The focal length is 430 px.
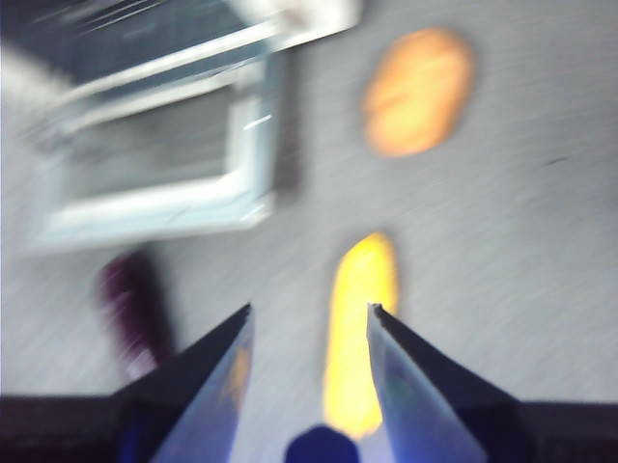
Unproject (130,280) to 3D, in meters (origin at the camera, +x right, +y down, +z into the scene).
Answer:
(-0.177, 0.047, 0.415)

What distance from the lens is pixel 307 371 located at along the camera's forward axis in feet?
1.17

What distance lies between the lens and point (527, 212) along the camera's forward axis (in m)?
0.31

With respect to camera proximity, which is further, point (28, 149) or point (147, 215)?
point (28, 149)

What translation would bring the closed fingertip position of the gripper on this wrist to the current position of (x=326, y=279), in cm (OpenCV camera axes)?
(0.8, 1.5, 22.9)

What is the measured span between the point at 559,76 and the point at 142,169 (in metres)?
0.40

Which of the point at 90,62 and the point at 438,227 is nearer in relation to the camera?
the point at 438,227

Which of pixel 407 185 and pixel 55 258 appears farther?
pixel 55 258

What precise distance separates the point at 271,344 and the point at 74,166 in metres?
0.34

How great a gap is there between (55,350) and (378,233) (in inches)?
15.17

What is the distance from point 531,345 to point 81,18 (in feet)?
1.79

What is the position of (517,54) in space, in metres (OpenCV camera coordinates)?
(0.150, -0.132, 0.329)

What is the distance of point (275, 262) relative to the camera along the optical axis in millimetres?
385

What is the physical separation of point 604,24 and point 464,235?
177 mm

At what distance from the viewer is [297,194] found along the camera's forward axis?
0.39m

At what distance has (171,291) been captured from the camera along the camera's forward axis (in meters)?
0.43

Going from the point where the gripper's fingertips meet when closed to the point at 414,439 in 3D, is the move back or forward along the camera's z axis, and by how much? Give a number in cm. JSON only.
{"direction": "back", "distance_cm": 4.7}

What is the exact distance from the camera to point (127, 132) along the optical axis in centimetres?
49.4

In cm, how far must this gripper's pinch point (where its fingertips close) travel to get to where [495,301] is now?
21.4

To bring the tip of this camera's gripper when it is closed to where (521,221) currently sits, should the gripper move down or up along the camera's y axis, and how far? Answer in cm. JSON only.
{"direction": "up", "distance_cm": 3.2}

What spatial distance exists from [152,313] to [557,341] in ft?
1.11

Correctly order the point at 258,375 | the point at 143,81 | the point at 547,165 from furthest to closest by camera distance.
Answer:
1. the point at 143,81
2. the point at 258,375
3. the point at 547,165

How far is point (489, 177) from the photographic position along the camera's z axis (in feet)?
1.05

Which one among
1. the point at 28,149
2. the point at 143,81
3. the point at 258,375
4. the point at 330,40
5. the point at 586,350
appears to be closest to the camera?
the point at 586,350

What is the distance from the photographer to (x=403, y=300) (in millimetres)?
333

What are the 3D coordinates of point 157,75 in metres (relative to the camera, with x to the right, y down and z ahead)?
(-0.155, -0.152, 0.428)

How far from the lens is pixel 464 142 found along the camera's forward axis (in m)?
0.33
